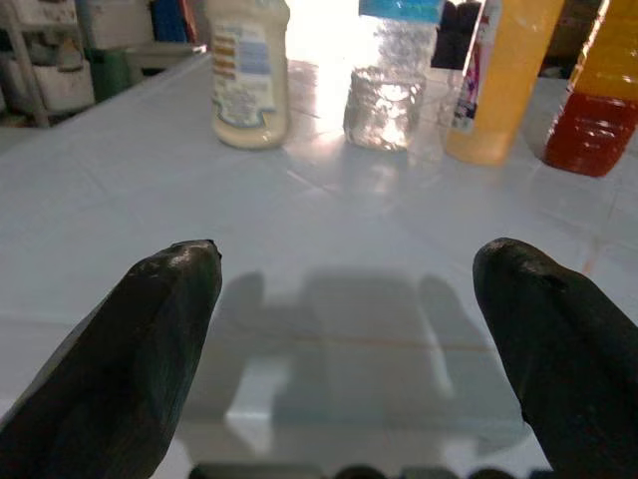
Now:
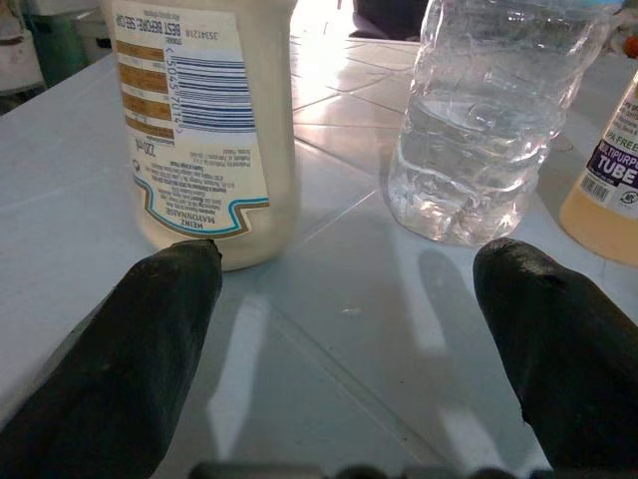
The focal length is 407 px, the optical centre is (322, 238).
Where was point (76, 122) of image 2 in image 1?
[162, 98]
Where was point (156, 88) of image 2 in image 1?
[230, 55]
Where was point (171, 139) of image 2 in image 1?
[234, 78]
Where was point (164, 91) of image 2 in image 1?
[233, 56]
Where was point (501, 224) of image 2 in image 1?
[398, 137]
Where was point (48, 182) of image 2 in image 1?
[157, 119]
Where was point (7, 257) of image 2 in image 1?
[148, 141]
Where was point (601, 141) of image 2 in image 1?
[459, 99]
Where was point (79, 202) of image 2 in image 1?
[175, 127]
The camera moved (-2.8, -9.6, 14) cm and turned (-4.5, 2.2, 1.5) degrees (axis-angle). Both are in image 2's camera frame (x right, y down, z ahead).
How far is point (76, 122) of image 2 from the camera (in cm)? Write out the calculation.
Same point in image 1: (162, 98)
Lens distortion: small
With the camera's turn undone = (162, 98) rotated by (4.5, -2.2, -1.5) degrees = (134, 63)
Disparity in y = 63 - 122 = -59 px
Pixels from centre = 63 - 238 = -175 px
Depth = (focal length × move down - pixels from centre × move ahead) / disparity = (407 × (-9.6) - (-175) × 14) / (-59) = (-3907.2 - (-2450)) / (-59) = -1457.2 / (-59) = 24.7 cm
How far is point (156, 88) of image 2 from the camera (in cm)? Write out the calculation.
Same point in image 1: (230, 55)
Lens distortion: small
With the camera's turn undone = (230, 55) rotated by (4.5, -2.2, -1.5) degrees = (204, 16)
Disparity in y = 16 - 88 = -72 px
Pixels from centre = 16 - 238 = -222 px
Depth = (focal length × move down - pixels from centre × move ahead) / disparity = (407 × (-9.6) - (-222) × 14) / (-72) = (-3907.2 - (-3108)) / (-72) = -799.2 / (-72) = 11.1 cm
